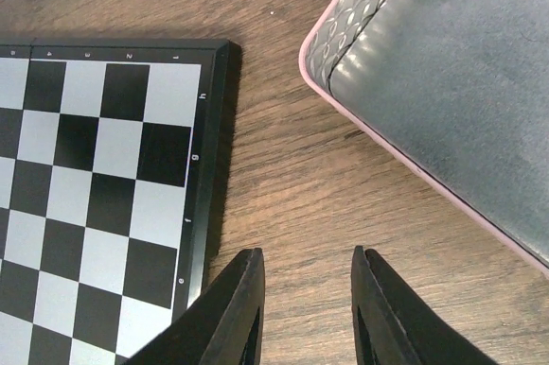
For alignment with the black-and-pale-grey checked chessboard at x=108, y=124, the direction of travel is left.
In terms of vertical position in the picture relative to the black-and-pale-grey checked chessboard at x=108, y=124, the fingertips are further down.
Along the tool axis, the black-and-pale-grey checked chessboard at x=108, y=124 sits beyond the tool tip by 119 mm.
